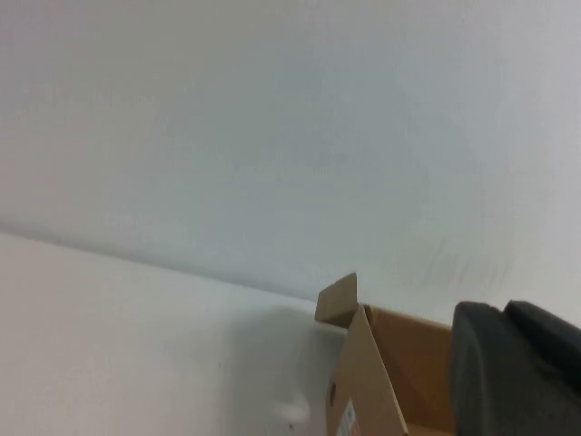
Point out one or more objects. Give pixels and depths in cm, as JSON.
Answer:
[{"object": "box", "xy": [382, 382], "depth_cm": 46.0}]

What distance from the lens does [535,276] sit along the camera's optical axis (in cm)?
88.2

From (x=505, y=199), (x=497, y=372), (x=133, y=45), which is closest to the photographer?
(x=497, y=372)

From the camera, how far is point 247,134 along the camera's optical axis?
744 millimetres

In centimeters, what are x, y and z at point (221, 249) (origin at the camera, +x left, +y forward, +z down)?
(9.7, 81.5, 2.8)

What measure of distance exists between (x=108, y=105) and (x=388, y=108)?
0.368m

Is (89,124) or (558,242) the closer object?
(89,124)

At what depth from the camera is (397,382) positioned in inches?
24.10

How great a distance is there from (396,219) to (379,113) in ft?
0.537

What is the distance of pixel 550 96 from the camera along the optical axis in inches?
29.81

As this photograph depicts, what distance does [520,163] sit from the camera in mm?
796

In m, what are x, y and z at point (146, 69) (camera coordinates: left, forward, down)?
(0.176, 0.695, -0.202)

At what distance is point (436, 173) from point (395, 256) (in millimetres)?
142

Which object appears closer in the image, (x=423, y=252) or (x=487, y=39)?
(x=487, y=39)

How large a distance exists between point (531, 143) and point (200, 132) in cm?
46.3

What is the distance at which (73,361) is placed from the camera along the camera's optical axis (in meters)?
0.558

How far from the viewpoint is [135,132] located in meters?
0.728

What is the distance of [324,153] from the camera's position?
0.766 meters
